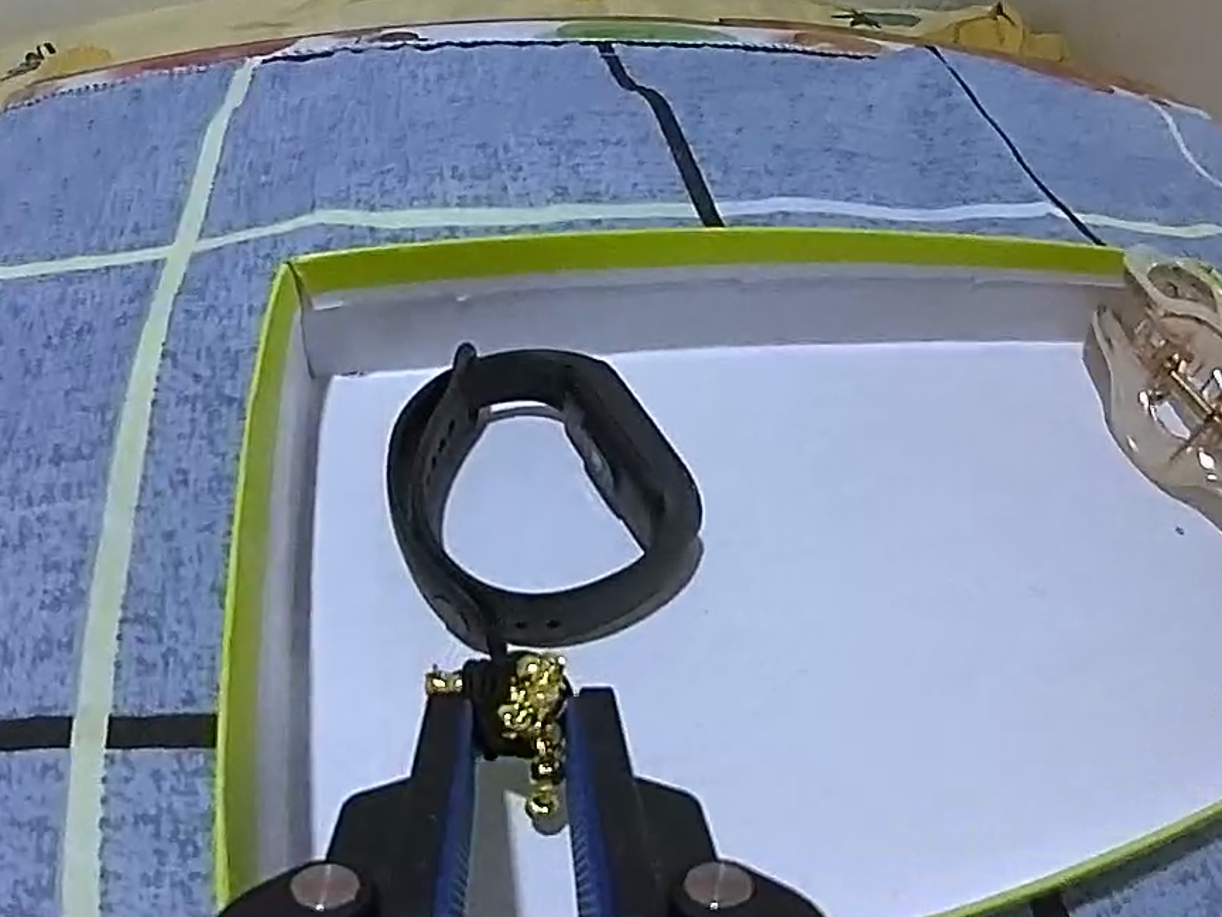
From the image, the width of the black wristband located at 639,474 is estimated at 55mm.
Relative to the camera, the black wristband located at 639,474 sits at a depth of 161mm.
